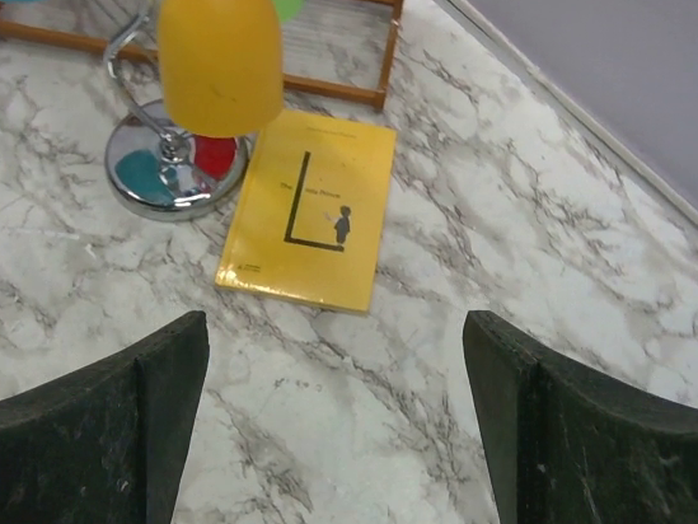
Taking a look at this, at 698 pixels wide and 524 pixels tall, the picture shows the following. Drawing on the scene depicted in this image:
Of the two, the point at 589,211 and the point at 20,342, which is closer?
the point at 20,342

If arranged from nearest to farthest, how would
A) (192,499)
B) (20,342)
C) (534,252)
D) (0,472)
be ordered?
(0,472)
(192,499)
(20,342)
(534,252)

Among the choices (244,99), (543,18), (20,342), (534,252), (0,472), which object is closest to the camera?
(0,472)

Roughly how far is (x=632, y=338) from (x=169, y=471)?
50.2 cm

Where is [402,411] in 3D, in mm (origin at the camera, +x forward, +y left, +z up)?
(454, -49, -136)

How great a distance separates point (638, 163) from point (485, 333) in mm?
568

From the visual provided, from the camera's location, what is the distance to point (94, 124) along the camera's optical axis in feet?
1.811

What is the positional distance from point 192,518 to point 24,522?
394 millimetres

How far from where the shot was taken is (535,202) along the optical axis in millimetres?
551

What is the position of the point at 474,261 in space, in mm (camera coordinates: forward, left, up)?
(518, -131, 1)

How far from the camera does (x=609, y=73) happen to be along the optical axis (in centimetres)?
56.8

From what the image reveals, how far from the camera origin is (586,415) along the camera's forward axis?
2.90 inches

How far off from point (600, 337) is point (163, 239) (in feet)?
1.473

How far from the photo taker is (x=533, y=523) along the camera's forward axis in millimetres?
95

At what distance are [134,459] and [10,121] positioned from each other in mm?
586

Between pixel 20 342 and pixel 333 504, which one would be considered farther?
pixel 20 342

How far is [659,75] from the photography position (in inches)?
20.66

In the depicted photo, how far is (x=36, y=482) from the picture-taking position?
6.9cm

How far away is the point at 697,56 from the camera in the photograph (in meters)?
0.484

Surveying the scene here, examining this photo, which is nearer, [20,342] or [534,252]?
[20,342]

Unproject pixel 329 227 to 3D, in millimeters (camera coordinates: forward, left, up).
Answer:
(505, 19, 35)

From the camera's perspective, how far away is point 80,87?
57.0cm

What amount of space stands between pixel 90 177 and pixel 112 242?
82 millimetres
